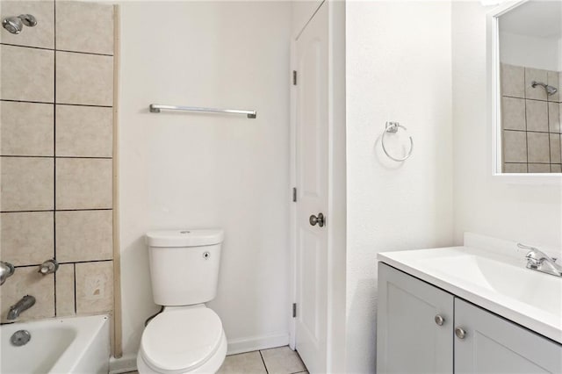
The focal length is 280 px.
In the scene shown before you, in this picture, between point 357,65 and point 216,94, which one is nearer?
point 357,65

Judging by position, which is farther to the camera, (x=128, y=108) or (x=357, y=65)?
(x=128, y=108)

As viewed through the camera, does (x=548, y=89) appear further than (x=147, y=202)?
No

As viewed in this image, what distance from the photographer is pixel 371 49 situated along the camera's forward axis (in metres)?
1.19

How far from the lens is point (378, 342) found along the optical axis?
1.11 meters

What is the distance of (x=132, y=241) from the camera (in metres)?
1.57

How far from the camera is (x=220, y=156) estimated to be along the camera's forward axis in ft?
5.56

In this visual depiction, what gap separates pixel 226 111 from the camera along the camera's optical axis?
1.66 metres

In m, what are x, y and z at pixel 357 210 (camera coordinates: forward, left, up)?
(1.17, -0.32, -0.10)

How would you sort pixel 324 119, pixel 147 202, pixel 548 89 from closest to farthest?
pixel 548 89 → pixel 324 119 → pixel 147 202

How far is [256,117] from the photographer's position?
68.8 inches

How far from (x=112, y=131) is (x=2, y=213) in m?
0.66

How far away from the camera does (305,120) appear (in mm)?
1585

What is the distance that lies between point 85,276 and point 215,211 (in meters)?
0.76

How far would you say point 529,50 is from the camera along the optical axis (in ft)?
3.25

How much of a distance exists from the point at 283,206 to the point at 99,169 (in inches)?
41.7

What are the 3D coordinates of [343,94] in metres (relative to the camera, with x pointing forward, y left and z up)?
(1.18, -0.26, 0.39)

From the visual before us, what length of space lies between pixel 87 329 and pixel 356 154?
5.01 feet

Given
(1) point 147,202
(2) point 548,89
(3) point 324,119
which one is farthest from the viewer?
(1) point 147,202

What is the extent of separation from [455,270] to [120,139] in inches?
67.8

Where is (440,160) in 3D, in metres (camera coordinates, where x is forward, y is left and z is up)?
(1.31, -0.75, 0.13)

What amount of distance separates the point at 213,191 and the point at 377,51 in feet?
3.72

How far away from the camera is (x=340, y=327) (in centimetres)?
120
